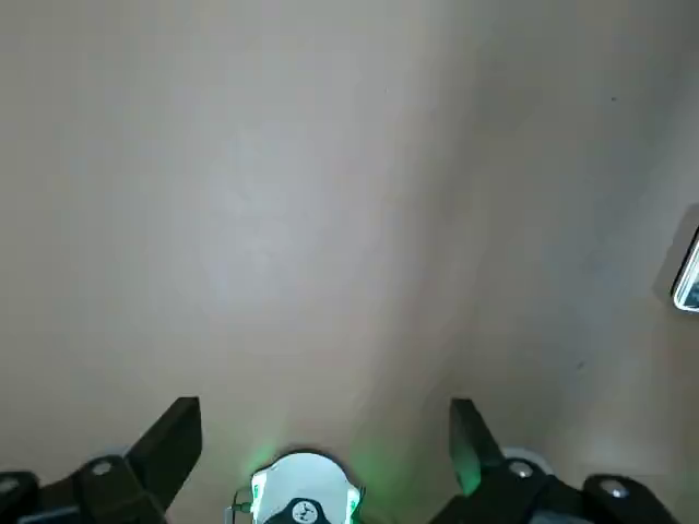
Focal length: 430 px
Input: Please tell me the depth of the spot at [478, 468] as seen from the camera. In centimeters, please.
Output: about 10.7 centimeters
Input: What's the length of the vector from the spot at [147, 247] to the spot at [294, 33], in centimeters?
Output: about 36.2 centimeters
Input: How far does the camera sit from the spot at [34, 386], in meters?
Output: about 0.694 meters
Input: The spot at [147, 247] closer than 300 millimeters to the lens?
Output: no
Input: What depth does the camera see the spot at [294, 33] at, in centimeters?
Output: about 53.7 centimeters
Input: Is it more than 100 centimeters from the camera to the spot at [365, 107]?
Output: no
